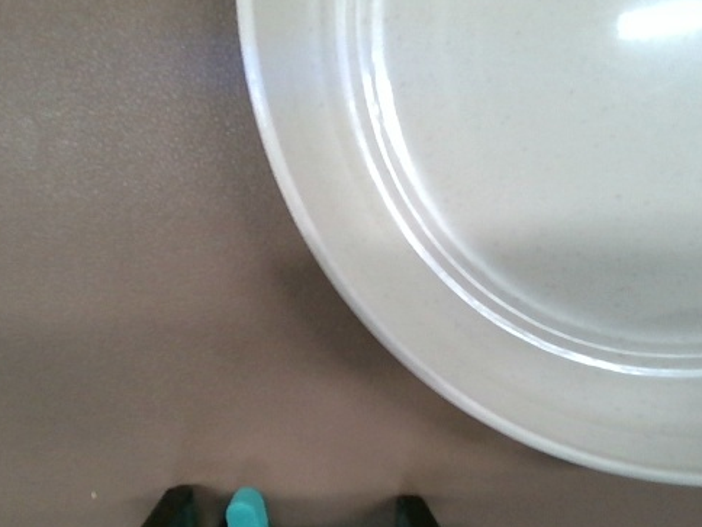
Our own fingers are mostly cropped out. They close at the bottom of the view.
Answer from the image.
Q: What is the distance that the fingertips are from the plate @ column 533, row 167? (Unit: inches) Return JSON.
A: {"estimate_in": 5}
